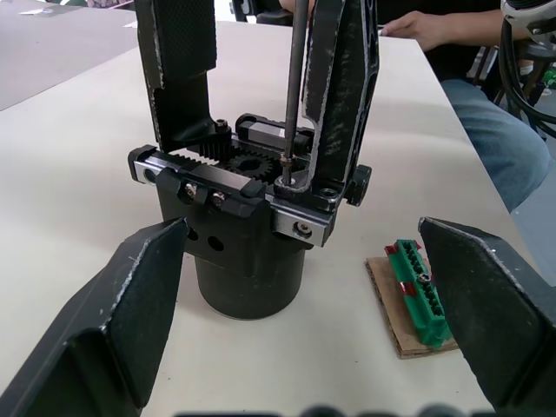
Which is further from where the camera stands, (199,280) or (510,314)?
(199,280)

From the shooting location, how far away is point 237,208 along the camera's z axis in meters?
0.10

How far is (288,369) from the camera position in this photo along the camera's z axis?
121 millimetres

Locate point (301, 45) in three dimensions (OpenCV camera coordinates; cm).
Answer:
(0.5, -3.8, 8.1)

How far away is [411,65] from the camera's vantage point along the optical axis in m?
0.46

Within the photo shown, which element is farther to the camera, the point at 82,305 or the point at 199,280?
the point at 199,280

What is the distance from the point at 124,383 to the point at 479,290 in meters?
0.07

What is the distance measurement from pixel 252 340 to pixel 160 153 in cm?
7.8

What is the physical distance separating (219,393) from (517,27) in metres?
0.30

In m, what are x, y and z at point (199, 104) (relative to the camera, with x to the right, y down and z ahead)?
(-0.029, -0.038, 0.127)

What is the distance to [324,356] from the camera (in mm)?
126

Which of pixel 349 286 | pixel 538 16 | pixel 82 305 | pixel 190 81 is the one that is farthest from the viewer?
pixel 538 16

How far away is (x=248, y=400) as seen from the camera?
0.11 m

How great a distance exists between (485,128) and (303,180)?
743 millimetres

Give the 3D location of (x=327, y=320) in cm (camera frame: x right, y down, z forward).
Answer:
(1.9, 4.6, 13.8)

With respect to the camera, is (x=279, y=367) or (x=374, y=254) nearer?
(x=279, y=367)

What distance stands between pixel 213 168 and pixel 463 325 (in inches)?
3.17

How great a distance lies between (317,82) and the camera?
0.08 metres

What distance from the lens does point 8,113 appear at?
276mm

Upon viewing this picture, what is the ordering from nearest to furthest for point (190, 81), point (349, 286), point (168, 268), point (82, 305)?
point (82, 305) < point (168, 268) < point (190, 81) < point (349, 286)

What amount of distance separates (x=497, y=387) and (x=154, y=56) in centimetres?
11.8

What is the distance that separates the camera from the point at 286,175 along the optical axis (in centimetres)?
10.3

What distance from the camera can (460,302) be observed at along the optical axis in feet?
0.26
